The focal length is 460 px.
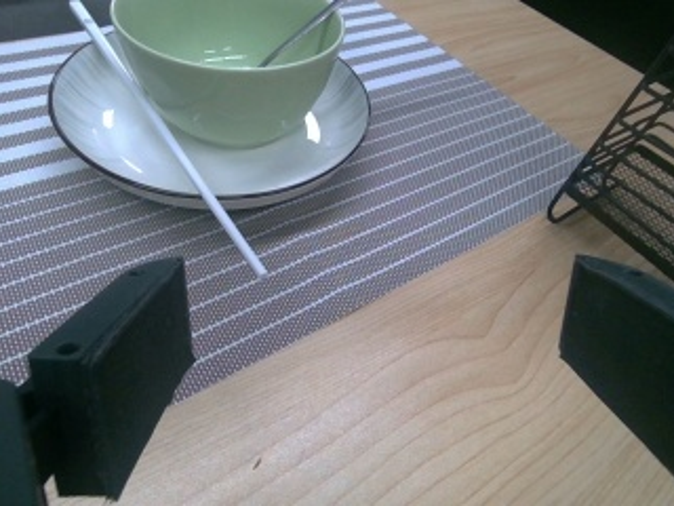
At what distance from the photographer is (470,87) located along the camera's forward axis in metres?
0.372

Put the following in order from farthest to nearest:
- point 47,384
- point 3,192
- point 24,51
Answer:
1. point 24,51
2. point 3,192
3. point 47,384

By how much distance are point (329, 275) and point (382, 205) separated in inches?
2.45

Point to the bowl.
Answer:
(228, 64)

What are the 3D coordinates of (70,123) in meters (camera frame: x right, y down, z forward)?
(-0.143, -0.070, 0.241)

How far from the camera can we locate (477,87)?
374 millimetres

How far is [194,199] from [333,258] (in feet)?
0.251

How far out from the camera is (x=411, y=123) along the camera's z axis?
1.078 feet

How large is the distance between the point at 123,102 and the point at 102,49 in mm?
31

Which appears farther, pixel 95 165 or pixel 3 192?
pixel 3 192

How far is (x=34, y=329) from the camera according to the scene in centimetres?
19.3

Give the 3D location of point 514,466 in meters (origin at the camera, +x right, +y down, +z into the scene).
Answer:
(0.073, 0.088, 0.189)

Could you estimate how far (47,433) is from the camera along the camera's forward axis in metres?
0.060

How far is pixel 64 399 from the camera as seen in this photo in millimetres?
61

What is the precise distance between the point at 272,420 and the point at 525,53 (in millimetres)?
403

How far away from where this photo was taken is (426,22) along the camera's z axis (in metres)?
0.437

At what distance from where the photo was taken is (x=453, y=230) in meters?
0.268

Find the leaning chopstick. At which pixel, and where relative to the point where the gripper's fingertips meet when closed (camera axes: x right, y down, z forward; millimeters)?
[196,180], offset (-73, -41, 98)

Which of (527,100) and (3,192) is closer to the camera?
(3,192)

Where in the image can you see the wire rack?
[670, 167]
